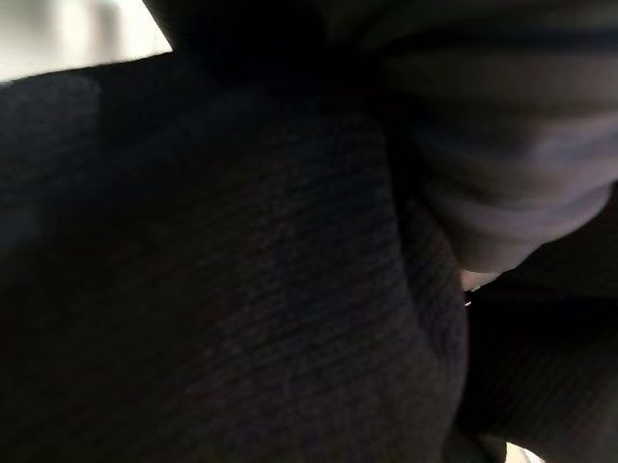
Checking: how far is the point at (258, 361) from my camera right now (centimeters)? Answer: 7.3
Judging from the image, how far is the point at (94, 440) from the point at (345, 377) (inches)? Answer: 2.9
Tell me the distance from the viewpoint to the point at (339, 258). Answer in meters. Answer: 0.083
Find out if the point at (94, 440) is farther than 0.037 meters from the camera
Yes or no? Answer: yes
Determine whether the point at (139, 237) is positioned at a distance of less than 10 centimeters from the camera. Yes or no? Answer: yes
